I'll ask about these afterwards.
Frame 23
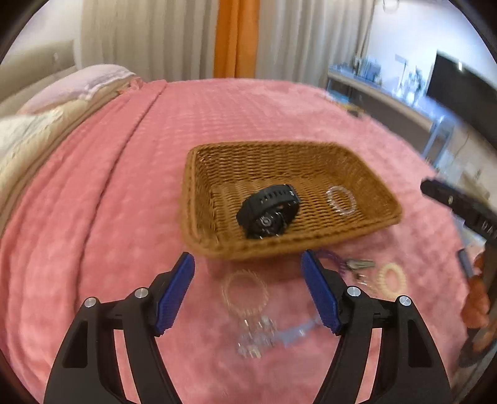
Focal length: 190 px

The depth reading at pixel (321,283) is 3.2 in.
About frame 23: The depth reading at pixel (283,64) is 60.9 in.
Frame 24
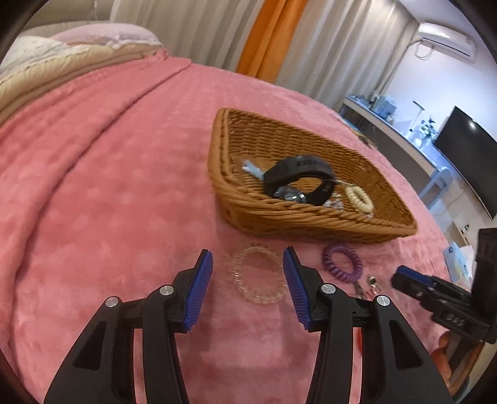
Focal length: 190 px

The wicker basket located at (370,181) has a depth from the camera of 11.2 in.
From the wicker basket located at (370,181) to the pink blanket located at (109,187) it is 14.8 in.
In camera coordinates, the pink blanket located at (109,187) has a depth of 5.9 in.
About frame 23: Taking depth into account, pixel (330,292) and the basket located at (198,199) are 6.6 in apart.
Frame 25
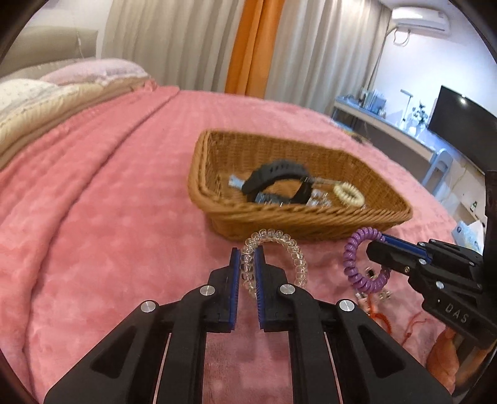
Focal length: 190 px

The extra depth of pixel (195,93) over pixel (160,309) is 35.6 in.
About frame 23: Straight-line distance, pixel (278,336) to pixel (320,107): 33.9 in.
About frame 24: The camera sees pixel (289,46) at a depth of 53.0 in.
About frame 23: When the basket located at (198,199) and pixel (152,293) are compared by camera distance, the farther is the basket located at (198,199).
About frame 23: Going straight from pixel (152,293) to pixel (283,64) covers 84.1 in.
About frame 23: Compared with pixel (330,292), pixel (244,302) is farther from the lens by 4.1 in.
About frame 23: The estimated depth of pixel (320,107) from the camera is 28.7 in.
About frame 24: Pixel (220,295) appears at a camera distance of 4.9 in.
